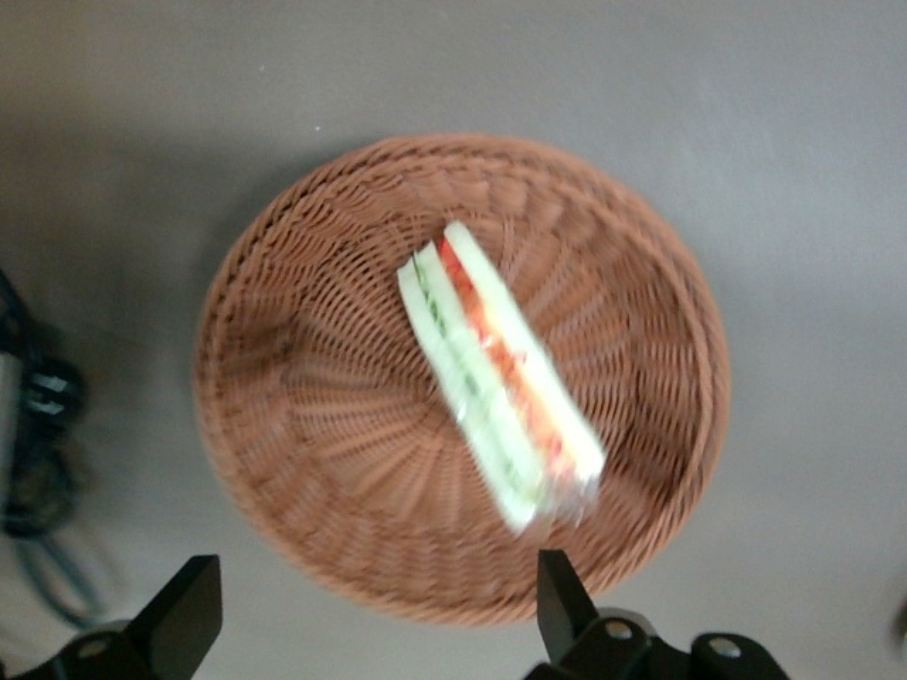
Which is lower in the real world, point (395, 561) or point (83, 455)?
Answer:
point (83, 455)
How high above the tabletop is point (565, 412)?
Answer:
approx. 0.111 m
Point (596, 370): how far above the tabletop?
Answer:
approx. 0.016 m
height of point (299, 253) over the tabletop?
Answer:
approx. 0.033 m
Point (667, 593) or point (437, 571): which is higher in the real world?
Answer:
point (437, 571)
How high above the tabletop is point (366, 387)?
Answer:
approx. 0.016 m
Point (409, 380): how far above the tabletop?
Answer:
approx. 0.017 m
